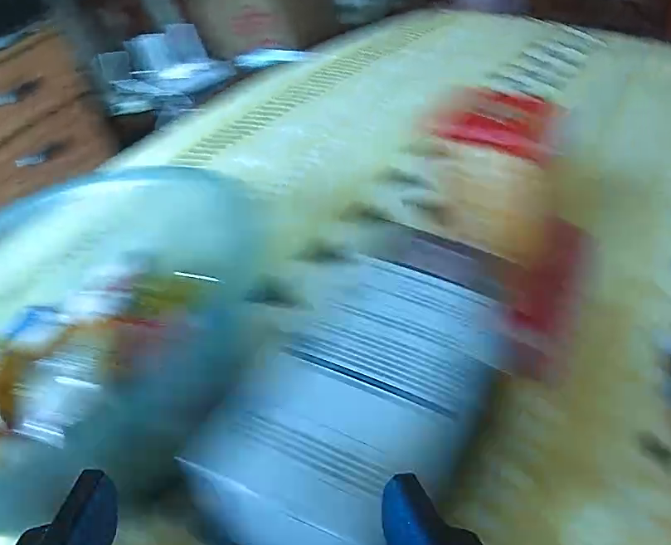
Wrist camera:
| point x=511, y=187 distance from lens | 31 cm |
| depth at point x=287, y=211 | 55 cm |
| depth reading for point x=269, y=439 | 16 cm |
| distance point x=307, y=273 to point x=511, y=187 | 21 cm |
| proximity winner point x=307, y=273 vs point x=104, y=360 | point x=104, y=360 |
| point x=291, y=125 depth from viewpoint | 74 cm |
